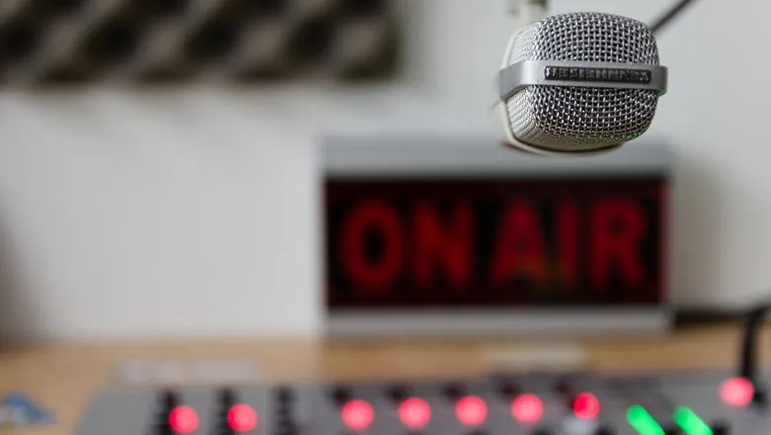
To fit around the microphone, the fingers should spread 5.6 cm.
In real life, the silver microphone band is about 5.6 cm long.
